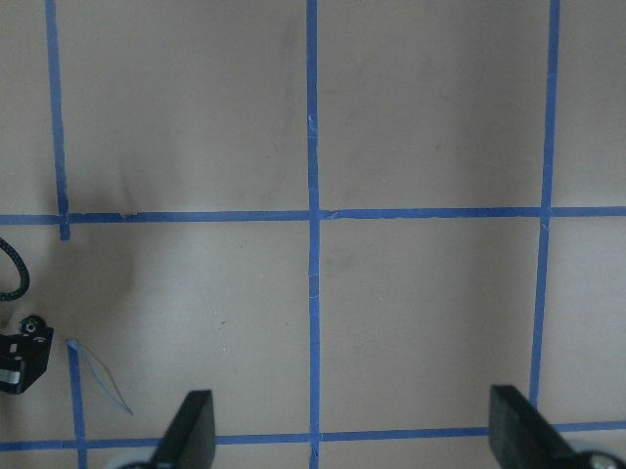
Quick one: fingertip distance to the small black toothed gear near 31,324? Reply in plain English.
Distance from the fingertips to the small black toothed gear near 31,324: 41.3 centimeters.
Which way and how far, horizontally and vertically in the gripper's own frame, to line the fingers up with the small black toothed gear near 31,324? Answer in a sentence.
It's 29.4 centimeters to the left and 6.4 centimeters down in the gripper's frame.
